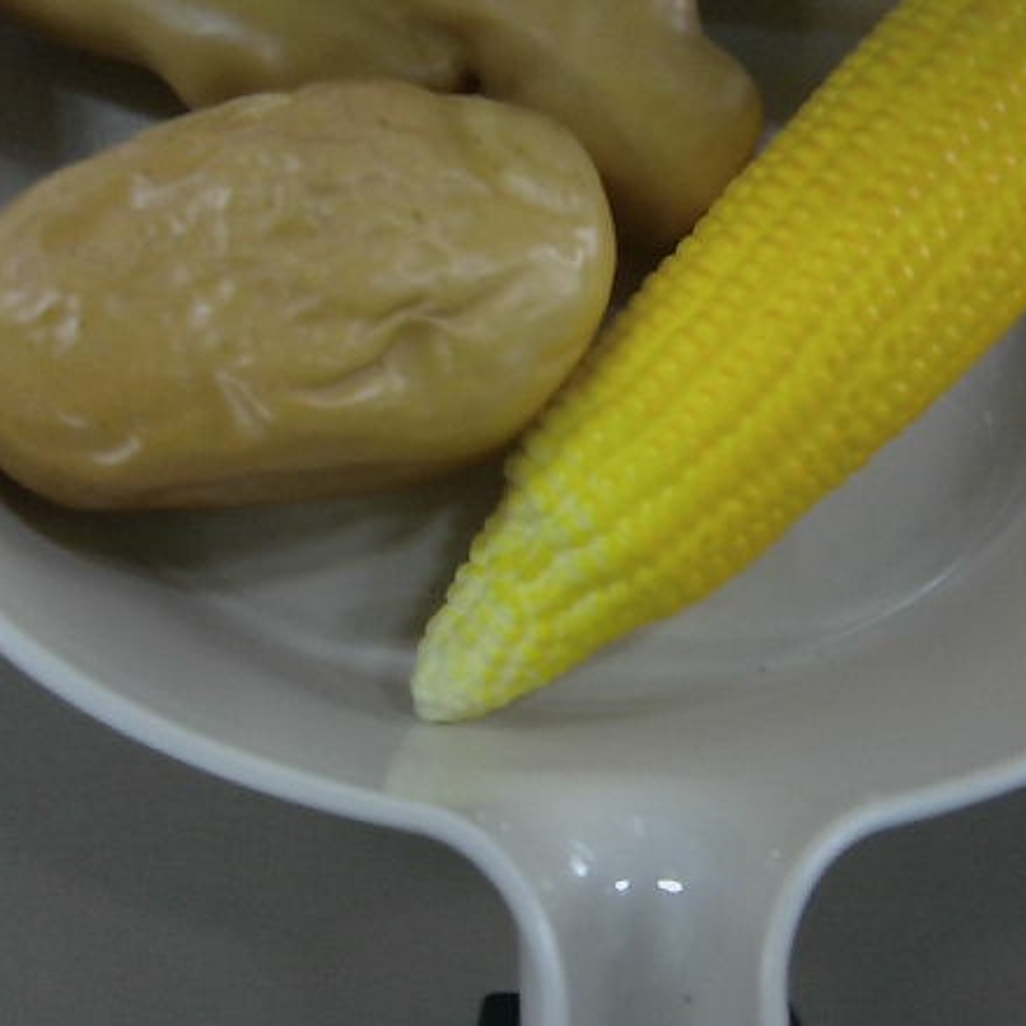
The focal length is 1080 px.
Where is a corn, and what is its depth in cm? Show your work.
Location: (936, 185)
Opposite edges: (716, 203), (931, 401)
Apparent span = sqrt((931 - 716)^2 + (401 - 203)^2) = 292 px
Actual span ≈ 4.7 cm
Distance = focal length * actual span / apparent span = 1080 * 4.7 / 292 = 17.4 cm
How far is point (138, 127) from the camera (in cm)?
19.8
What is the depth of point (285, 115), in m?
0.16
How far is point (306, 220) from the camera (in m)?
0.15
